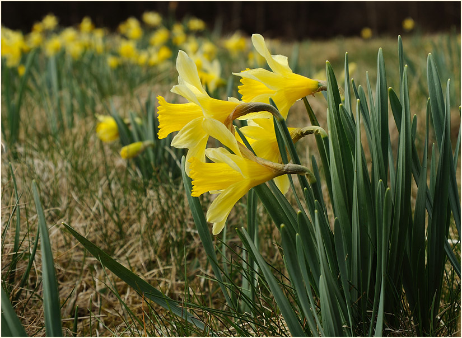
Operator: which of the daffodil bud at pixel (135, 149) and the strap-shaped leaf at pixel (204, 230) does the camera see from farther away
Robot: The daffodil bud is the more distant one.
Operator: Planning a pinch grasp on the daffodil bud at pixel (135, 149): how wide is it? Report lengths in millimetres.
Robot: Somewhere near 15 millimetres.
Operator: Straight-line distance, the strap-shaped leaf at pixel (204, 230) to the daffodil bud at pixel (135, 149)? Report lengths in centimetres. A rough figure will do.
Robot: They're about 29 centimetres apart.
